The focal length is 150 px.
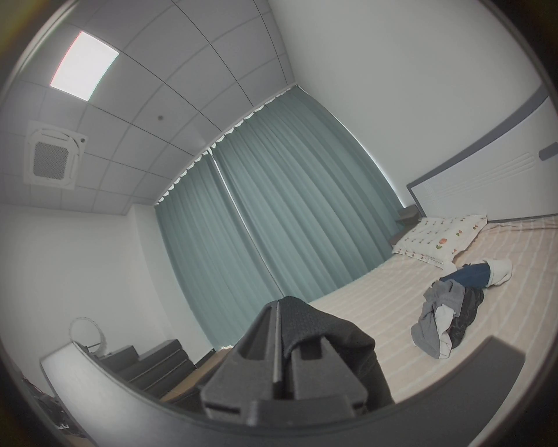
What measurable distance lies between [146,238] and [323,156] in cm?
296.5

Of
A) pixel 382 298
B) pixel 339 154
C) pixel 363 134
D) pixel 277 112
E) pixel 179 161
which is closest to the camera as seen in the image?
pixel 382 298

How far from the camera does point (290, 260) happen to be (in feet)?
5.587

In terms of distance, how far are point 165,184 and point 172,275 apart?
158.1 centimetres

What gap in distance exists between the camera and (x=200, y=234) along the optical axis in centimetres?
208.4

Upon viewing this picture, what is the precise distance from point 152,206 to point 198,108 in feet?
6.850

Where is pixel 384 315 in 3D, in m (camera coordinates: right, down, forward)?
(0.517, 0.448, 0.574)

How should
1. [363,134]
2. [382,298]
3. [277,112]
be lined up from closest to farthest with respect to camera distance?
[382,298] → [363,134] → [277,112]

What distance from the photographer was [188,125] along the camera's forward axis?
1596 millimetres

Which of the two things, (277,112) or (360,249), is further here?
(277,112)

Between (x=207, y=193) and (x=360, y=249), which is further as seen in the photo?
(x=207, y=193)

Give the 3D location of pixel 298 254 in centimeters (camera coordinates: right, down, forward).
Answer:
(22.8, 34.5, 168.0)

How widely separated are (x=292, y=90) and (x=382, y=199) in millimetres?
1993

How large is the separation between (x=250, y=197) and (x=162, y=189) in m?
1.813

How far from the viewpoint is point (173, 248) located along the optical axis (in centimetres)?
225.0

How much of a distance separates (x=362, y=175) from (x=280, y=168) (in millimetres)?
975

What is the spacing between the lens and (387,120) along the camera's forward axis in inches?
34.74

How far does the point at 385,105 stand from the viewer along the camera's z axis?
2.573 ft

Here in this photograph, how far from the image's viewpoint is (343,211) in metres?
1.566

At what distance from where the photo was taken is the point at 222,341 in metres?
1.934

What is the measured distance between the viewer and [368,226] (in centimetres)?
148.6

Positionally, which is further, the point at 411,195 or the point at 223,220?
the point at 223,220

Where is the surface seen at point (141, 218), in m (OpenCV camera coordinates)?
(-2.430, -0.103, 2.095)
